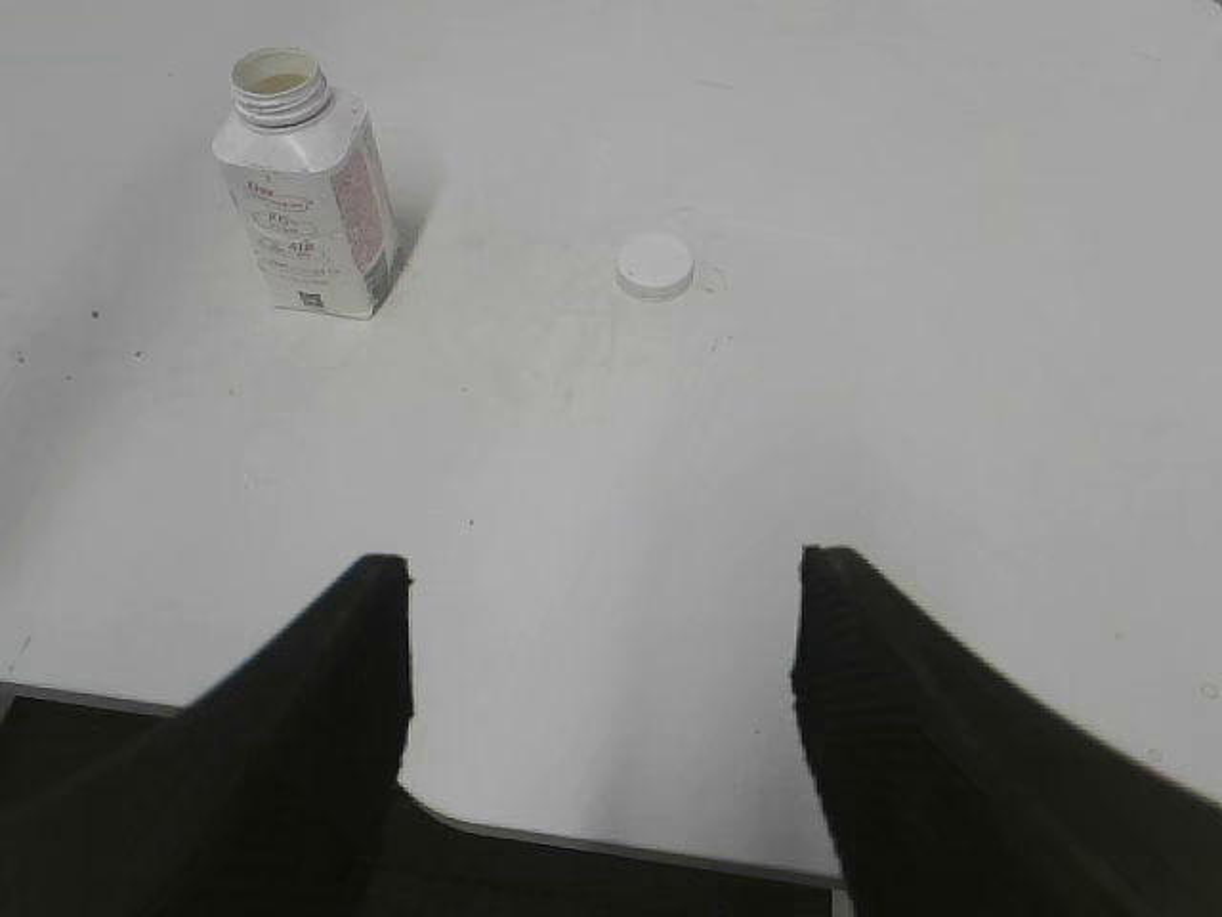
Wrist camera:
Depth of the bottle from the viewer (mm)? Reply in plain English.
About 391 mm from the camera.
How wide is the bottle from the gripper's point of view (mm)? Reply in plain English.
The bottle: about 66 mm.
Estimate the actual length of the bottle. Use mm. Reply in plain English.
Somewhere around 128 mm.
